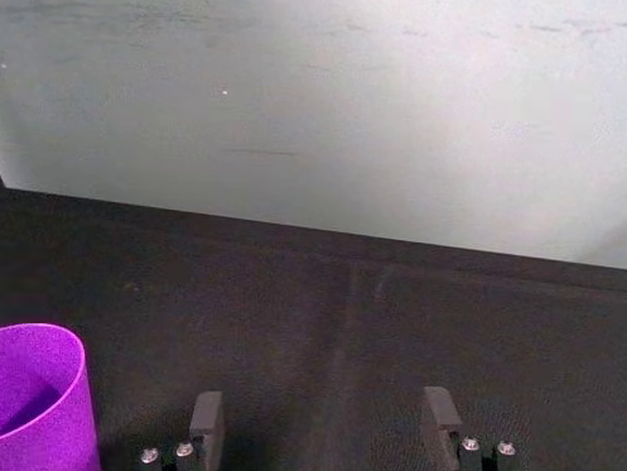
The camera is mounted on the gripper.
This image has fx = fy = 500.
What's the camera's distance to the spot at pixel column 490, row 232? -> 0.732 m
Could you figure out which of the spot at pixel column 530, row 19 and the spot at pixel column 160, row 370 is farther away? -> the spot at pixel column 530, row 19
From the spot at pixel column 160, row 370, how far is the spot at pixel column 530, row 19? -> 0.558 m
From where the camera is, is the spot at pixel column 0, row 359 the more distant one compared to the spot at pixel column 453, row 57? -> no
